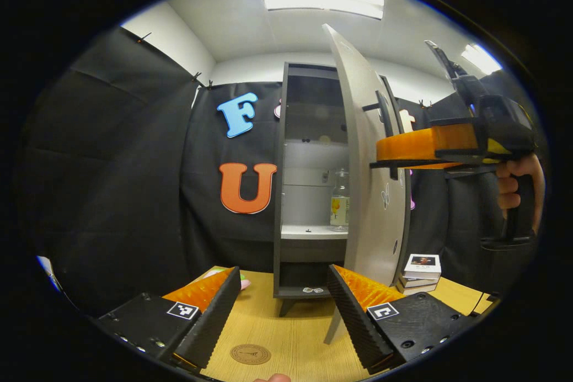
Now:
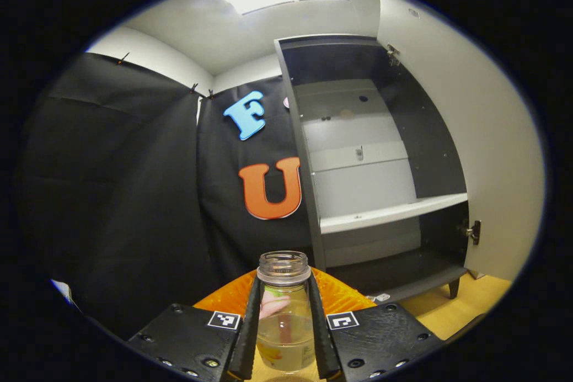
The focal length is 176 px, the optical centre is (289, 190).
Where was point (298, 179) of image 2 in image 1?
[270, 183]
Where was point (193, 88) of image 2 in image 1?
[196, 76]
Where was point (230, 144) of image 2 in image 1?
[217, 139]
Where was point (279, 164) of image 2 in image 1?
[257, 167]
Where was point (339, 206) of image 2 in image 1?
[299, 217]
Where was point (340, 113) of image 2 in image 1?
[319, 138]
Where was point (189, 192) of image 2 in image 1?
[172, 178]
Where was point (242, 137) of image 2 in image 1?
[229, 135]
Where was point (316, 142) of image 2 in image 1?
[292, 159]
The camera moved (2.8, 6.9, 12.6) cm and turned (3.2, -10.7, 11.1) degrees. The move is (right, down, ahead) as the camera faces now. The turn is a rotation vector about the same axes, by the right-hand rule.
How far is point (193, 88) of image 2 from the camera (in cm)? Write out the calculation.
Same point in image 1: (196, 76)
Lens distortion: too large to triangulate
Depth by eye ~ 87.1 cm
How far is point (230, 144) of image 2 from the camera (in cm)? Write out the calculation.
Same point in image 1: (217, 139)
Lens distortion: too large to triangulate
Depth by eye ~ 87.9 cm
